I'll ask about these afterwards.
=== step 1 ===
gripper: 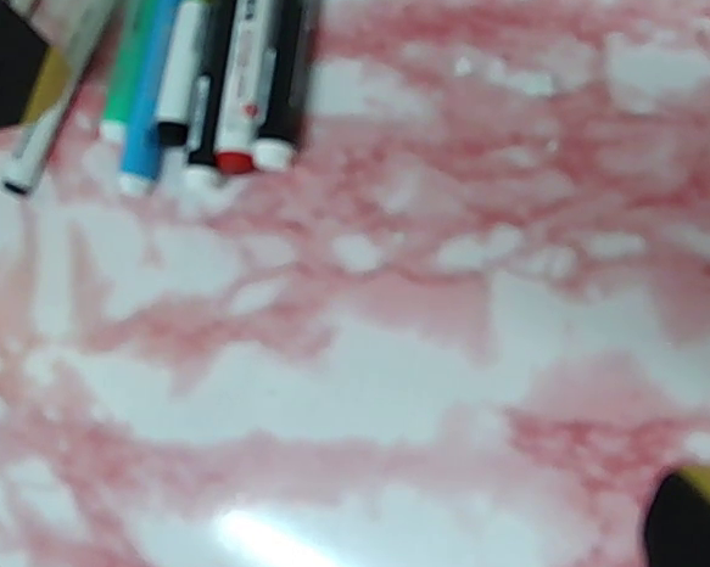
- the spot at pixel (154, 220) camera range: 333 millimeters.
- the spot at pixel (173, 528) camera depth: 301 millimeters.
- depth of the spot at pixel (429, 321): 271 millimeters.
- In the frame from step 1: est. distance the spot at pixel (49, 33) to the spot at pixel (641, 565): 371 millimeters.
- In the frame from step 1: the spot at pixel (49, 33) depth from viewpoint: 394 millimeters.
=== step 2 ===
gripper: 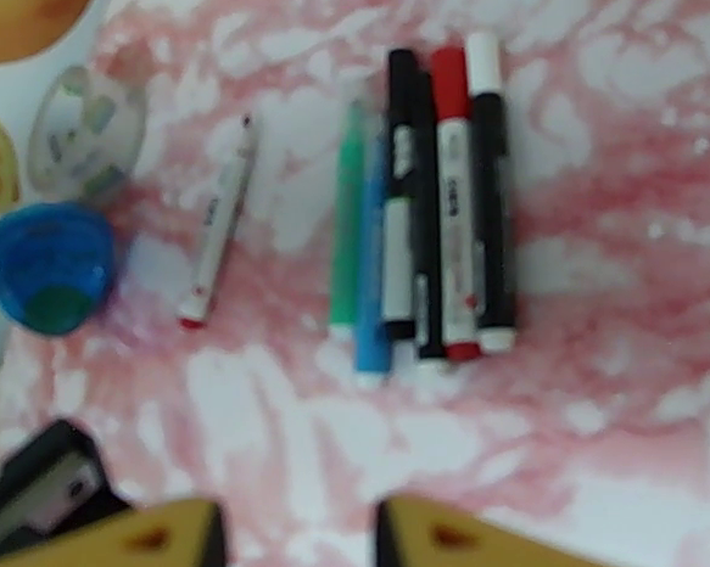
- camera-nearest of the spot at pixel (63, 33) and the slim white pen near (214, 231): The slim white pen near (214, 231).
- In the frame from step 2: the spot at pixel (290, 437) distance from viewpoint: 411 millimeters.
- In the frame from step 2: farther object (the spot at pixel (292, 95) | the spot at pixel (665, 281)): The spot at pixel (292, 95).
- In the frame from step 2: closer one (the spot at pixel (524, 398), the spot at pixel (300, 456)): The spot at pixel (524, 398).
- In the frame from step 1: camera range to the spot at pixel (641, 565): 224 millimeters.
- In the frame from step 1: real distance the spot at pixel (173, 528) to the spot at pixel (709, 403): 198 millimeters.
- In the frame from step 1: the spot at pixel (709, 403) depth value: 224 millimeters.
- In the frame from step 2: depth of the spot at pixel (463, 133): 353 millimeters.
